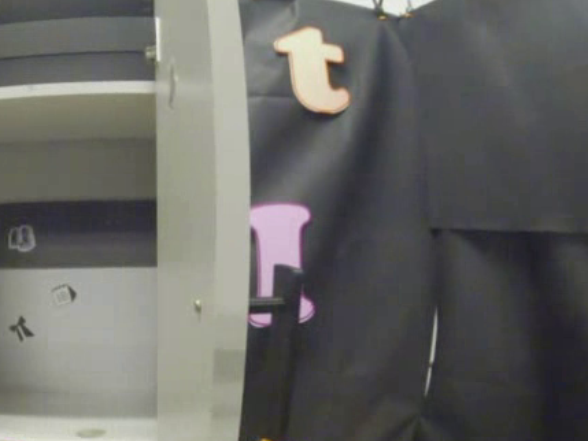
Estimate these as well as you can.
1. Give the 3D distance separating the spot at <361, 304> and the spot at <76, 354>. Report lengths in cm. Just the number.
71
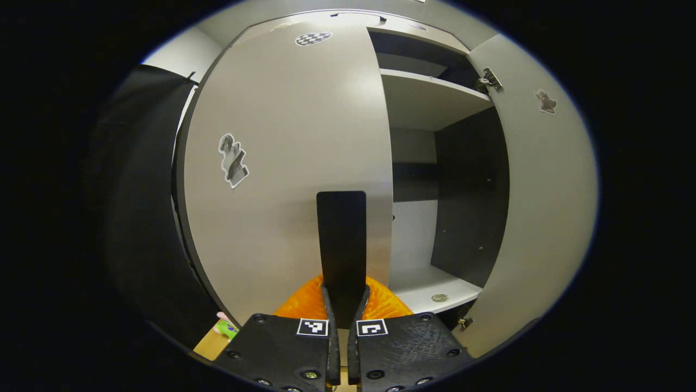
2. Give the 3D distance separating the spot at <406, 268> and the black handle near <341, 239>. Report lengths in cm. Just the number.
19
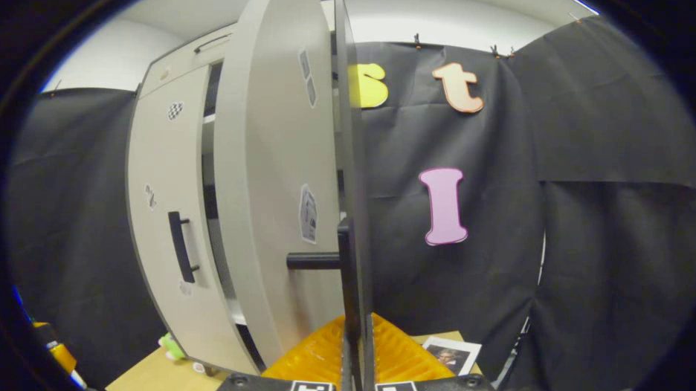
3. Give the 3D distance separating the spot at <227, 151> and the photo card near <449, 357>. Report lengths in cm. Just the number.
67
